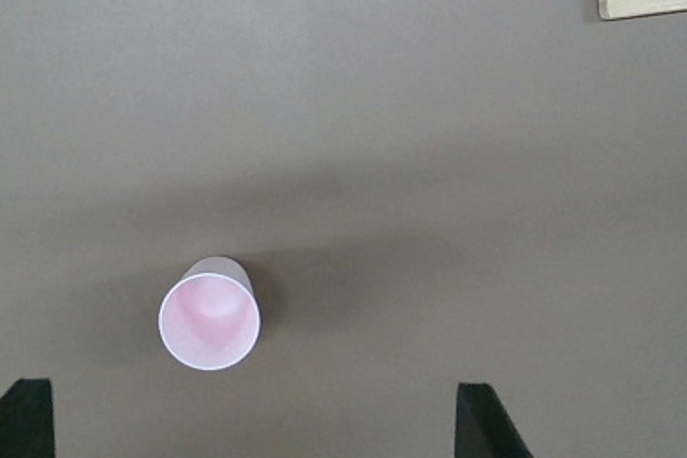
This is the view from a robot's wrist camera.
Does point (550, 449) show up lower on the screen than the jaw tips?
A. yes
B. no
A

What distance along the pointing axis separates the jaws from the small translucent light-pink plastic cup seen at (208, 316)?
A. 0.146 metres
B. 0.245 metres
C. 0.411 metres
C

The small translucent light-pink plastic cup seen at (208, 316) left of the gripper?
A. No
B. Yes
B

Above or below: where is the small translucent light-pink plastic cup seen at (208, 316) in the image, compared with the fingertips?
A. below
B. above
B

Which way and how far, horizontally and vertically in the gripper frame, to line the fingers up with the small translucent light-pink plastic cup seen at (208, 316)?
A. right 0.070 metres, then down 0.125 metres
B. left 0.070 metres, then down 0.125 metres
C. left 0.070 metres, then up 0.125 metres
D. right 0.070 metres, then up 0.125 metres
B

